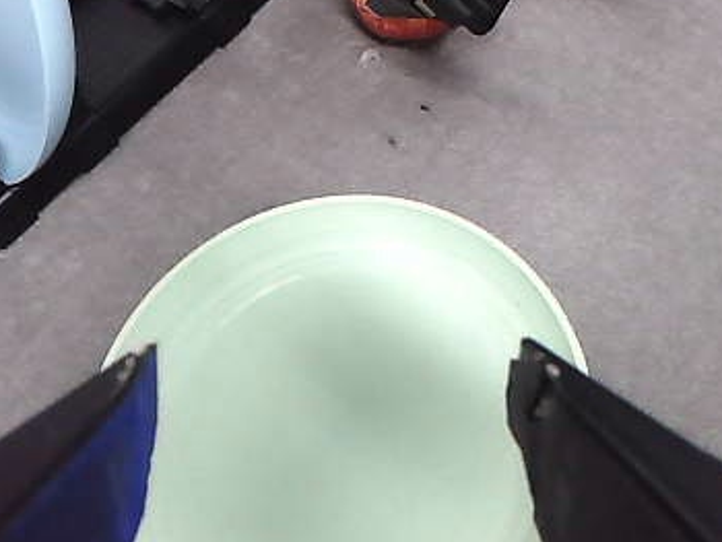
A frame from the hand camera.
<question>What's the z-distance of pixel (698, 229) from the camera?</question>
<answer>around 40.1cm</answer>
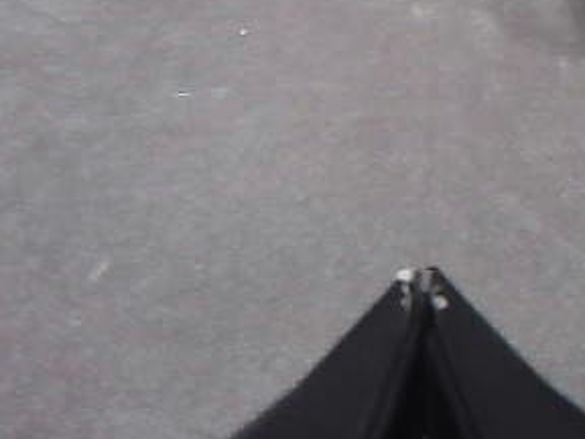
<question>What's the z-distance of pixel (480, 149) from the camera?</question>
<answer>around 35.8cm</answer>
